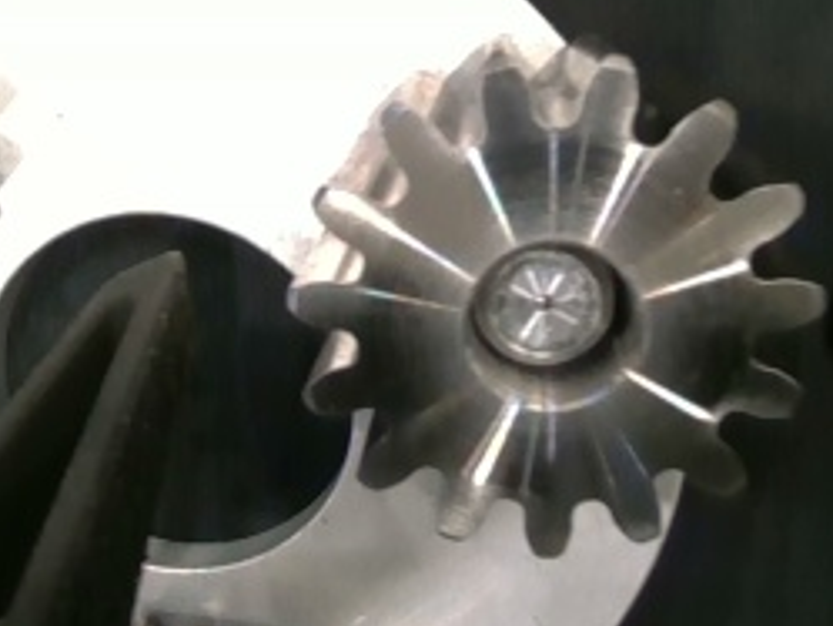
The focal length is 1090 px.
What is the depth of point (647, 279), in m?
0.106
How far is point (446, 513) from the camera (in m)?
0.112
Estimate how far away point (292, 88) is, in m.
0.129
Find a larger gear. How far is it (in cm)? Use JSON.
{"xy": [543, 339], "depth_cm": 10.8}
